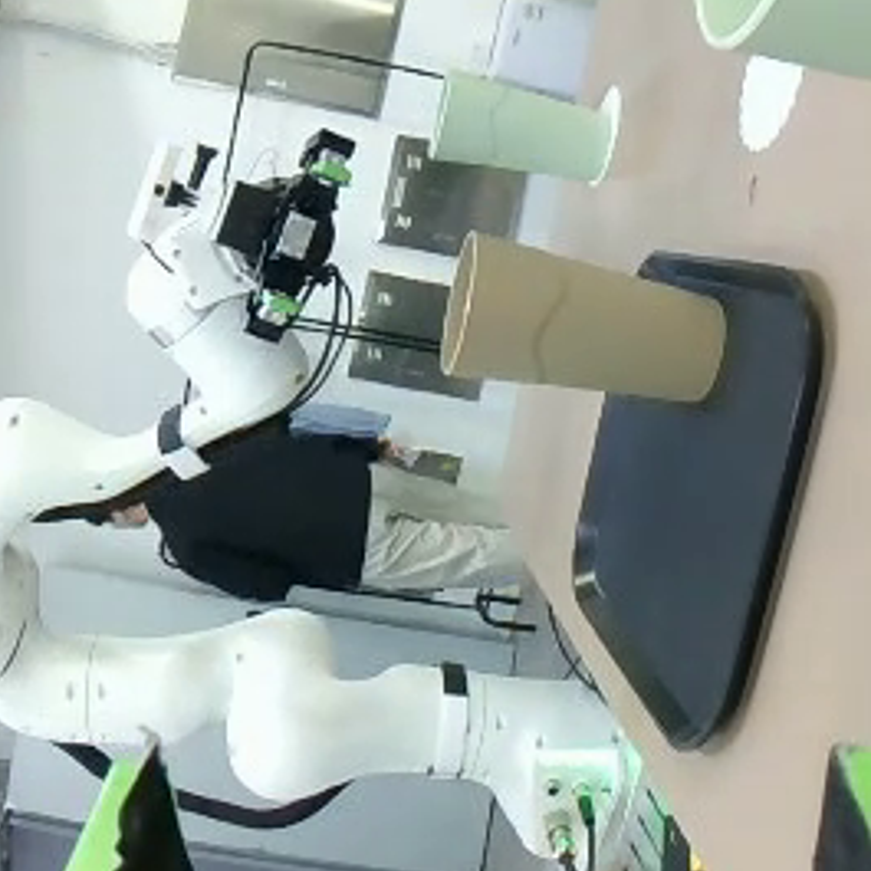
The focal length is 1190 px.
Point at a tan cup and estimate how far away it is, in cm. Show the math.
Position in the image: (540, 317)
Edge pixels: (574, 386), (598, 266)
Apparent size = √((598 − 574)² + (386 − 266)²) = 122 px
True size ≈ 7.0 cm
Distance = focal length × true size ÷ apparent size = 1190 × 7.0 ÷ 122 = 68.3 cm
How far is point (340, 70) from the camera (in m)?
4.299
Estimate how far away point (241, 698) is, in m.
1.101
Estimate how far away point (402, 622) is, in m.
4.432
